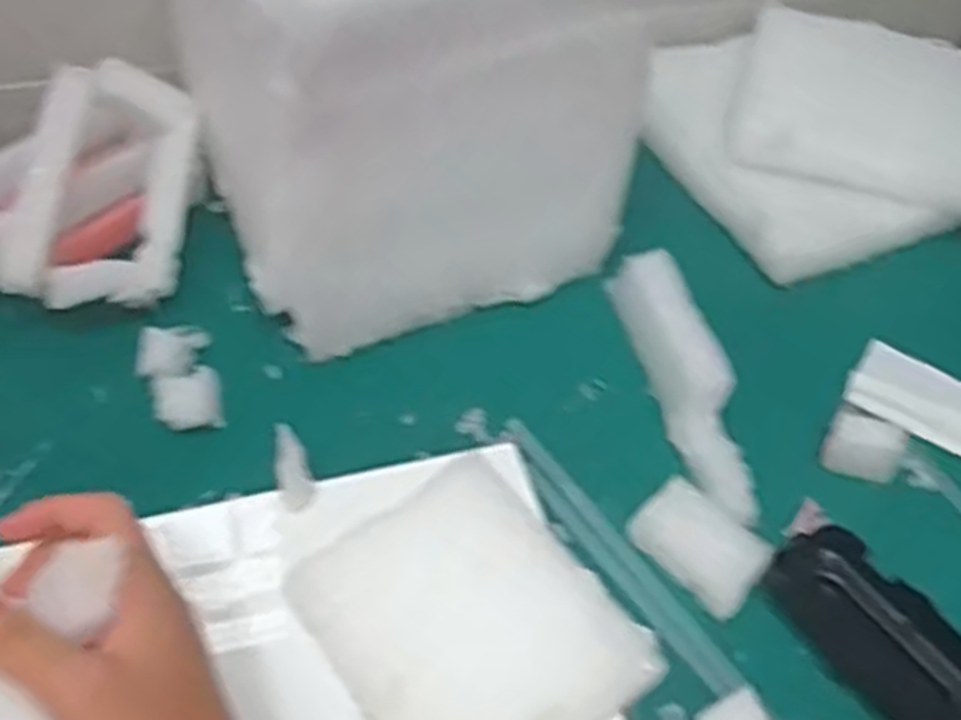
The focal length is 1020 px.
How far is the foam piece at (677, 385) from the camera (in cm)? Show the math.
Edge pixels: (637, 255), (751, 527)
Physical size: about 16.4 cm
Size in the image = sqrt((751 - 637)^2 + (527 - 255)^2) = 295 px
Depth = focal length * physical size / size in the image = 1020 * 16.4 / 295 = 56.7 cm
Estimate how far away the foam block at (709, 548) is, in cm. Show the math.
Edge pixels: (643, 503), (752, 589)
Physical size: about 6.8 cm
Size in the image = sqrt((752 - 643)^2 + (589 - 503)^2) = 139 px
Depth = focal length * physical size / size in the image = 1020 * 6.8 / 139 = 49.9 cm
